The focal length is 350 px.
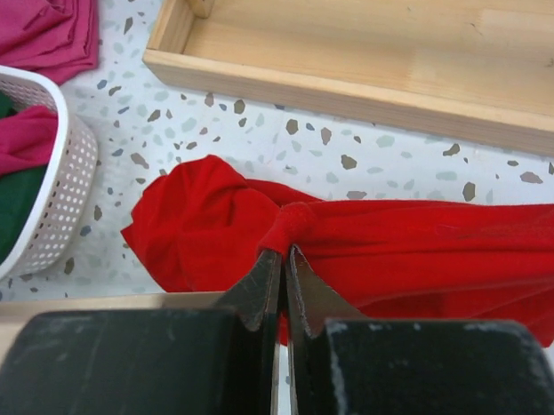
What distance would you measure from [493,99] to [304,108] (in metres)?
0.203

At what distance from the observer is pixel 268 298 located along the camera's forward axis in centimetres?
8.8

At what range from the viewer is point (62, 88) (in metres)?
0.481

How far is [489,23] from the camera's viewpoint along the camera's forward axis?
0.380 meters

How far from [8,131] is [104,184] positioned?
4.47 inches

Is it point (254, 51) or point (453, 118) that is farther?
point (254, 51)

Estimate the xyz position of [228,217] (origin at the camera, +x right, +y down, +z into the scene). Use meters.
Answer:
(-0.046, 0.009, 0.329)

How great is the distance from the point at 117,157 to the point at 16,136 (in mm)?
108

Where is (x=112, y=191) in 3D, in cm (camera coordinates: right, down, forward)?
(-20.3, -2.0, 43.4)

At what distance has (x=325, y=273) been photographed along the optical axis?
192 mm

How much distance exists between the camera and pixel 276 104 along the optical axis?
412mm

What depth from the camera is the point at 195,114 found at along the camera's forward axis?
0.434 meters

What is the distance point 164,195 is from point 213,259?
0.095 metres

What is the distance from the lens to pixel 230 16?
44.8cm

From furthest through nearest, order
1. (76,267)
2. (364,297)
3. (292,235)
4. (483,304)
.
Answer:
(76,267), (483,304), (364,297), (292,235)

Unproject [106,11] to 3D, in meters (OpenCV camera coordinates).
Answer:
(-0.239, -0.274, 0.494)

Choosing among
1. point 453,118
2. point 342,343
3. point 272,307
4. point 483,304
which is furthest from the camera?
point 453,118

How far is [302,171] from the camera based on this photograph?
0.394 m

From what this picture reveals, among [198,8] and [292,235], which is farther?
[198,8]

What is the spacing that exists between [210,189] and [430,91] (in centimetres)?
26.0

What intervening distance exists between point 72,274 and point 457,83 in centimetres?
49.5

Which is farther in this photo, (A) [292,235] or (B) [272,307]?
(A) [292,235]

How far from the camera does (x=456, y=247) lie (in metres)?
0.210
